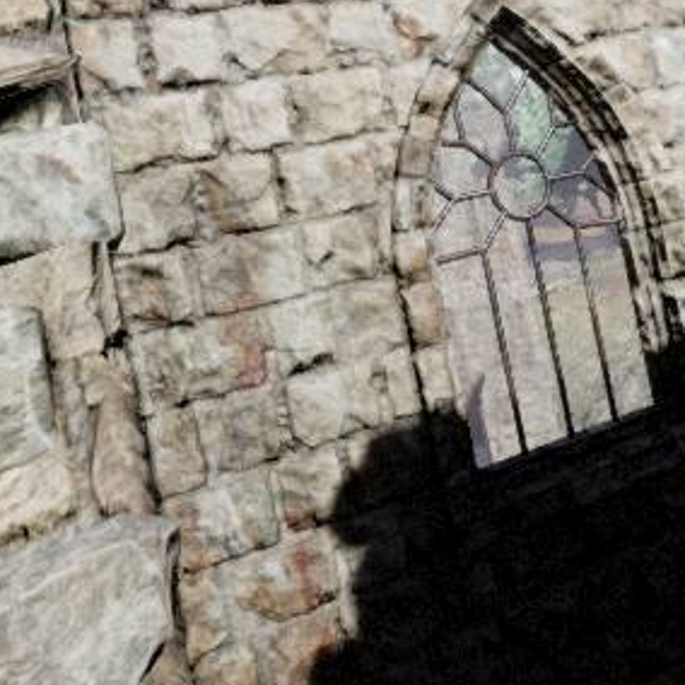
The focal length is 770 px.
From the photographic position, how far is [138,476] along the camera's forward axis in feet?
6.74

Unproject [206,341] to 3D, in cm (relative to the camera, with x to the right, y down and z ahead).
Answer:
(-70, -4, 431)

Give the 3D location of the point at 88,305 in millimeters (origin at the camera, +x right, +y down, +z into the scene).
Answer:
(-692, -125, 2287)

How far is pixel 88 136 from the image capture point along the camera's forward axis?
89.5 inches

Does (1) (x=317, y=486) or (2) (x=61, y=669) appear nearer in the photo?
(2) (x=61, y=669)

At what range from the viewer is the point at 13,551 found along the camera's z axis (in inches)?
75.4

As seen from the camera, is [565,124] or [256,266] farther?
[565,124]

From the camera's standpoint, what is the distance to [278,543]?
453 cm

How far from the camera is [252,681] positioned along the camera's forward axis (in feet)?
15.0

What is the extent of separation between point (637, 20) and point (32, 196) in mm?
4280

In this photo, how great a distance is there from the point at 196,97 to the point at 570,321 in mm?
30984

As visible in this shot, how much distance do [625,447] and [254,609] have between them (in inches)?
97.2

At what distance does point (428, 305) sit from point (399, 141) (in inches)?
39.1

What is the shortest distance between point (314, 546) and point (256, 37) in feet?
9.26

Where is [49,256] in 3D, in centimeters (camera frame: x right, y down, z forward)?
(-81, -26, 229)

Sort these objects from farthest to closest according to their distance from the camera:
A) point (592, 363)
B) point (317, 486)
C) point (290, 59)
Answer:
point (592, 363) > point (317, 486) > point (290, 59)

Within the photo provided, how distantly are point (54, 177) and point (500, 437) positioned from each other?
81.5 feet

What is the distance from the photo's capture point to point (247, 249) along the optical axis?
4306 mm

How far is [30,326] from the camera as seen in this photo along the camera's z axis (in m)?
2.04

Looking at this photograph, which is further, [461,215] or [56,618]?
[461,215]

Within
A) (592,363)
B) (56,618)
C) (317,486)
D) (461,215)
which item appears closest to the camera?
(56,618)

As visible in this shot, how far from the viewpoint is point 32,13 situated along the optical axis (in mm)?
2337

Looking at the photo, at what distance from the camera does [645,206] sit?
5.04 metres
